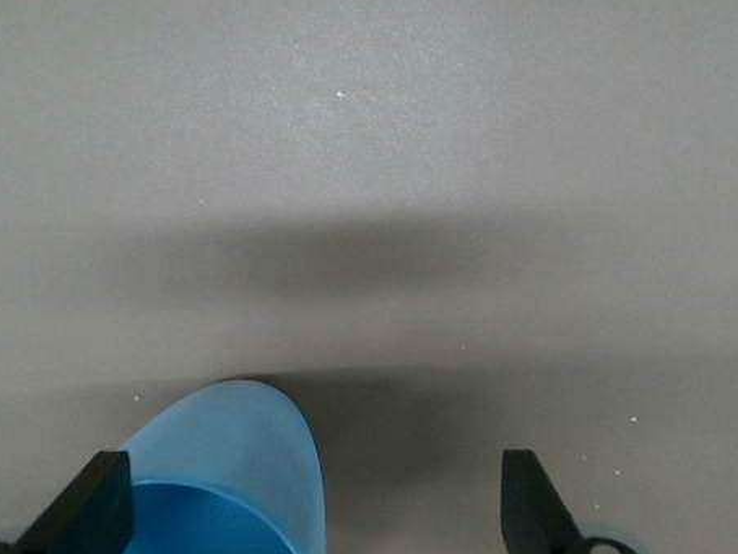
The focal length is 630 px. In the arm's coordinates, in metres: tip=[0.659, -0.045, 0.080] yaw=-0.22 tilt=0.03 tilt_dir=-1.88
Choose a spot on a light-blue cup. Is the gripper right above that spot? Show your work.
Light-blue cup: pixel (228, 483)
Going straight down, the gripper lands at: (332, 358)
Offset right in the picture ~ -0.022 m
Offset up in the picture ~ -0.001 m
Picture right, in the arm's axes = (cos(yaw), sin(yaw)) = (cos(-0.22), sin(-0.22)) = (0.976, -0.218)
Picture up, in the arm's axes = (-sin(yaw), cos(yaw)) = (0.218, 0.976)
Move = offset right * picture right + offset up * picture up = -0.022 * (0.976, -0.218) + (-0.001) * (0.218, 0.976) = (-0.022, 0.004) m
Goal = tip + move = (0.659, -0.045) + (-0.022, 0.004) = (0.637, -0.041) m
Distance to move = sqrt((-0.022)**2 + 0.004**2) = 0.022 m
Lined up (within 0.02 m)? 0.022 >= 0.02, so no
